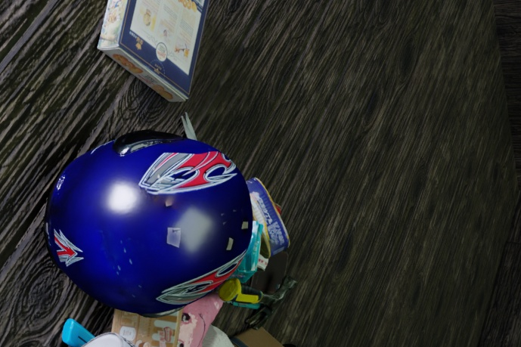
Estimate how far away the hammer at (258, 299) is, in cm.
127.3
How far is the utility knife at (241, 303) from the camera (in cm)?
136.4
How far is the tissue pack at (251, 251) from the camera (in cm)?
124.9
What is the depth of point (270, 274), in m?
1.420
